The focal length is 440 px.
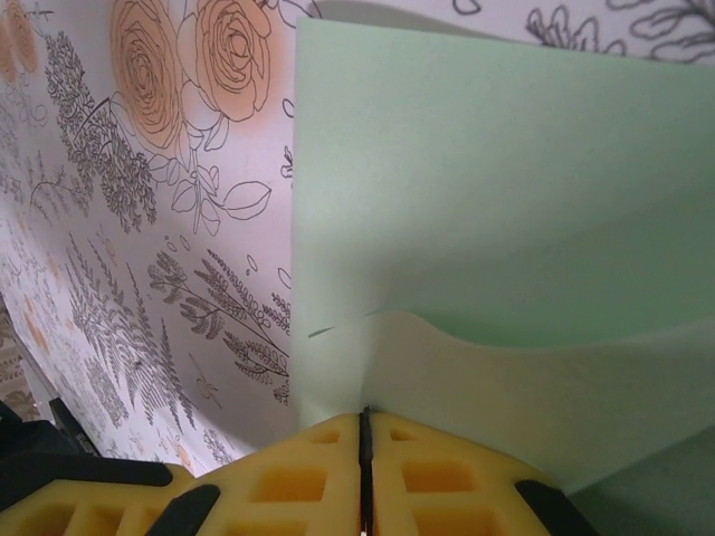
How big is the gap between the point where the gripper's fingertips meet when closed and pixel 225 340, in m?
0.058

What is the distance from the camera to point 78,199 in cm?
18.8

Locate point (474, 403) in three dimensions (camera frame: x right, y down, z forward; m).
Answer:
(0.019, 0.023, 0.072)

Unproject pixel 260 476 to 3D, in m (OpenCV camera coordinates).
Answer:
(-0.015, 0.032, 0.066)

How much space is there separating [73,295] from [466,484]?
0.266 m

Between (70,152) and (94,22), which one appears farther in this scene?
(70,152)

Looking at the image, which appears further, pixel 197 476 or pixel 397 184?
pixel 197 476

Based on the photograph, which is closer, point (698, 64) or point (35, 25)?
point (698, 64)

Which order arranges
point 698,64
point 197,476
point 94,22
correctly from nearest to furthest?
point 698,64 → point 94,22 → point 197,476

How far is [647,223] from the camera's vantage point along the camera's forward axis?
4.8cm

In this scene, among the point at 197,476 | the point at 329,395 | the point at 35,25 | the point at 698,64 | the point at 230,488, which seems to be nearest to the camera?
the point at 698,64

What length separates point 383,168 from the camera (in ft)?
0.228

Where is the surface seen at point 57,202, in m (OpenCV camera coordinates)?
(-0.151, -0.032, 0.215)

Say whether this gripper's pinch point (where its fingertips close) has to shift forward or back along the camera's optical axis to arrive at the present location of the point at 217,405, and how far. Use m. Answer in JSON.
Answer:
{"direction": "forward", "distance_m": 0.059}

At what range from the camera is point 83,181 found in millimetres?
177

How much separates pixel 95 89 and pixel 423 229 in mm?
130

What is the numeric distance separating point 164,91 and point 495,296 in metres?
0.097

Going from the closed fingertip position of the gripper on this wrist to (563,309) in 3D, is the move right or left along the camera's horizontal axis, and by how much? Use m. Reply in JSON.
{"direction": "right", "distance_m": 0.026}

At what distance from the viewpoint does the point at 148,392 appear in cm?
20.9

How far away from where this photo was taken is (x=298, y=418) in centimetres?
11.4

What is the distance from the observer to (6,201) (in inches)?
12.18

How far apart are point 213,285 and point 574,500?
0.327 ft

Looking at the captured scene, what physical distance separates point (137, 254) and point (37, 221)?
15.4 cm

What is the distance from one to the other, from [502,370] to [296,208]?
0.049 m

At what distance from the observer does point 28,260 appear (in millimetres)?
325

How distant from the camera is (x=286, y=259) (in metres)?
0.096

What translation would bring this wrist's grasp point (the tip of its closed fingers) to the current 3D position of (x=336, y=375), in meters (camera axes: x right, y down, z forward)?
(-0.006, -0.012, 0.002)
